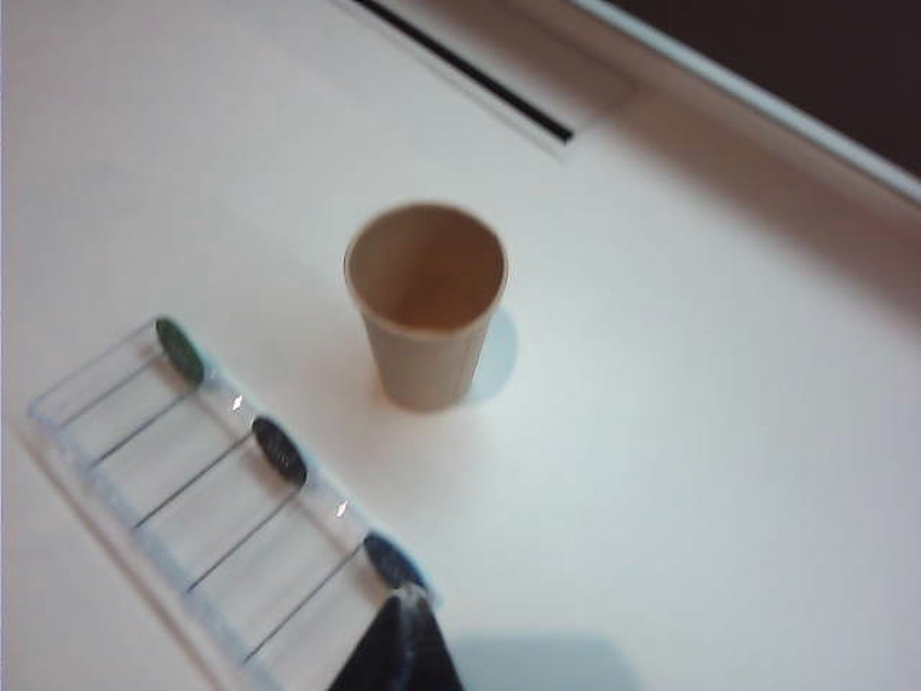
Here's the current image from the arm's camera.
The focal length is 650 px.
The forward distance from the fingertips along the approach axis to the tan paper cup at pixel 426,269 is 25.0 centimetres.
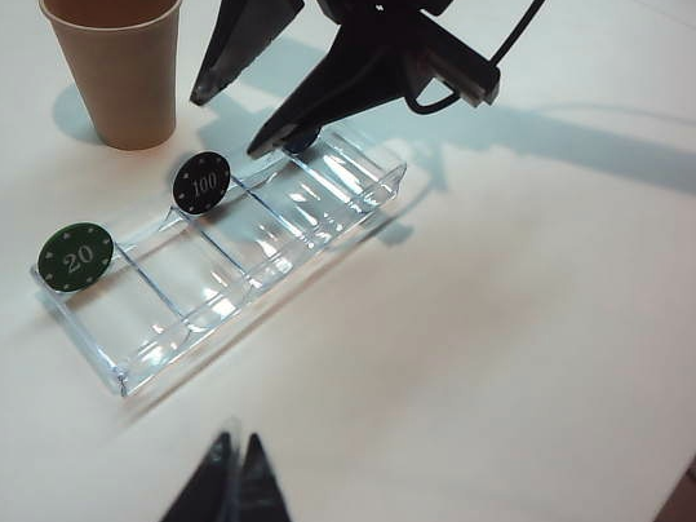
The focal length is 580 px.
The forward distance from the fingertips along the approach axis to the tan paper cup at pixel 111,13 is 31.3 centimetres.
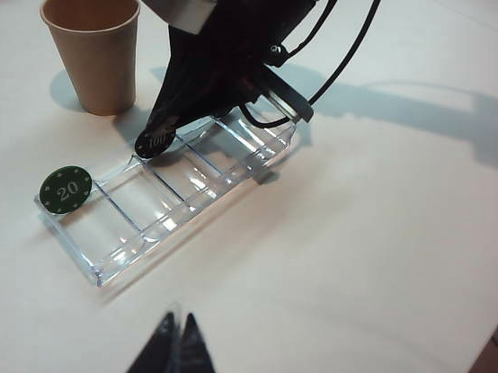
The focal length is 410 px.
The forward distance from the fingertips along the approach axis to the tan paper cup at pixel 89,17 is 31.3 centimetres.
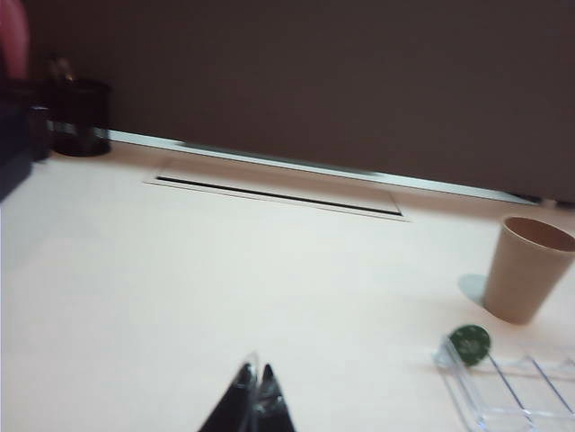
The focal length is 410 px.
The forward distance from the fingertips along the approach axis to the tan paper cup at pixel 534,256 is 25.1 centimetres.
